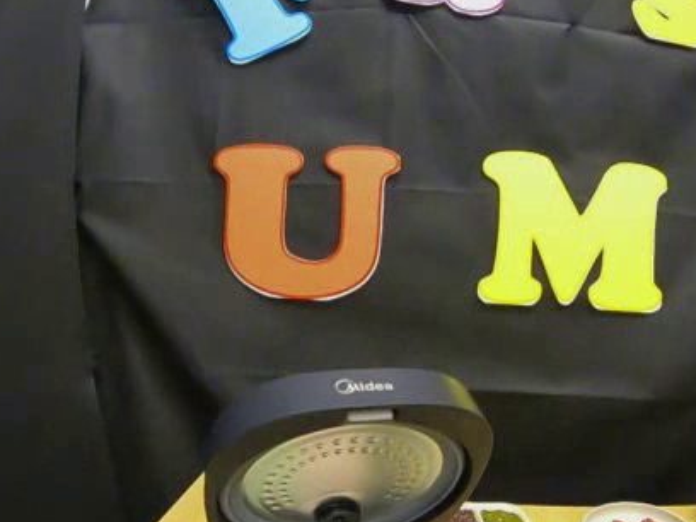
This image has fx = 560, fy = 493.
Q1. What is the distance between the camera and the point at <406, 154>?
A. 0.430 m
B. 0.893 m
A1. B

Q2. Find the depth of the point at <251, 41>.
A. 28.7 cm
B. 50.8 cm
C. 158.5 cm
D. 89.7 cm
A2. D

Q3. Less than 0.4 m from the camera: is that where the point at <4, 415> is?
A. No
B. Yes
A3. A

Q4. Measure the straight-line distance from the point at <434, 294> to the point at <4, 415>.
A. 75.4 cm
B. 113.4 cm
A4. A

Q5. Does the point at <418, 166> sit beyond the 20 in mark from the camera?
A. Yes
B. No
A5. A

